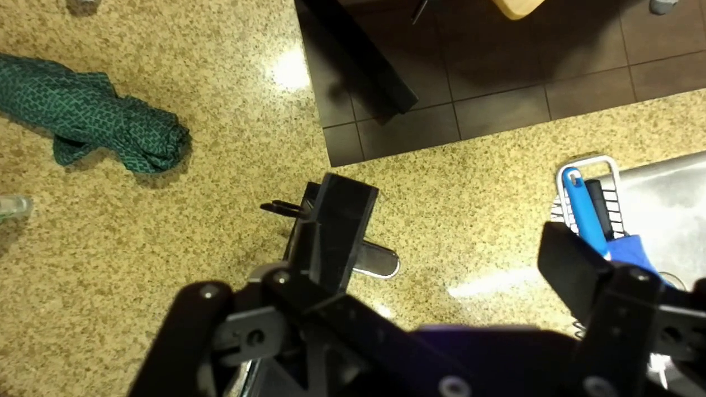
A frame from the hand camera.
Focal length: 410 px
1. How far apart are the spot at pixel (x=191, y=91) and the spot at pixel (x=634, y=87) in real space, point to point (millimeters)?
1657 mm.
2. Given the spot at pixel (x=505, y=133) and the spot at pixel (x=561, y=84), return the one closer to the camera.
The spot at pixel (x=505, y=133).
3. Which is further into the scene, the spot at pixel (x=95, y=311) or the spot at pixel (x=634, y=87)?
The spot at pixel (x=634, y=87).
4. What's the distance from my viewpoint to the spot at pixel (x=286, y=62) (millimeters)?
509 mm.
